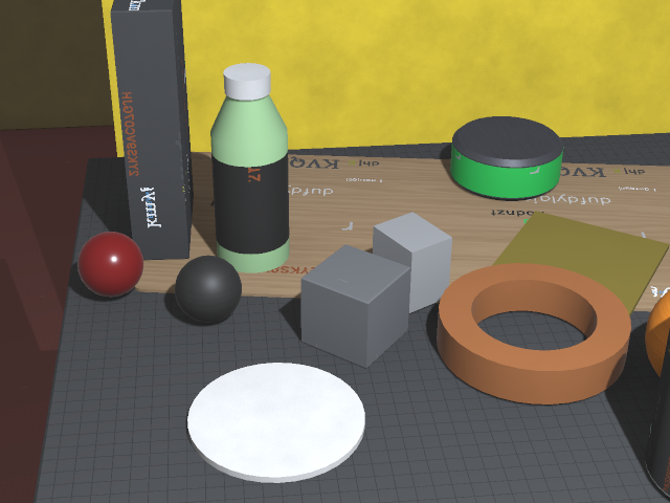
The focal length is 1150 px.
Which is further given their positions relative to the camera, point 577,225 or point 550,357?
point 577,225

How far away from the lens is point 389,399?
0.673 metres

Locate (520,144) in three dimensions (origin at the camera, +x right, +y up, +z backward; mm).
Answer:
(141, 82, -878)

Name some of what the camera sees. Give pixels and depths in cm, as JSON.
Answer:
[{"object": "block", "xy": [355, 305], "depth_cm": 67.9}, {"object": "box", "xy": [154, 124], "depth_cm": 74.4}, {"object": "bottle", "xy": [250, 173], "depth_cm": 74.5}, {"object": "ball", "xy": [208, 288], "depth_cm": 71.1}]

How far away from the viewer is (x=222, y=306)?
2.352 feet

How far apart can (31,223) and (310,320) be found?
6.604ft

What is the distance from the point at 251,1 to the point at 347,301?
0.655 meters

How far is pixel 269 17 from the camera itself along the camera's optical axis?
1266 mm

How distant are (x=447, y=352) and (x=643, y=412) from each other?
117mm

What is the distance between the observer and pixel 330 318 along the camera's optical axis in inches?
27.39

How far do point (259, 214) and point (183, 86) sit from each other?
0.111 metres

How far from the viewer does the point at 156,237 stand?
0.788 meters

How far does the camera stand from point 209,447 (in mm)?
629

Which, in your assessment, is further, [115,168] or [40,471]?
[115,168]

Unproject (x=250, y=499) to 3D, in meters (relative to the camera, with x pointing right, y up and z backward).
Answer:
(-0.044, -0.130, -0.601)

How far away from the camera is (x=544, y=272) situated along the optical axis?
0.743 m

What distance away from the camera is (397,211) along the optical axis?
860 mm

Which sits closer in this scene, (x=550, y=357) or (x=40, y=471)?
(x=40, y=471)
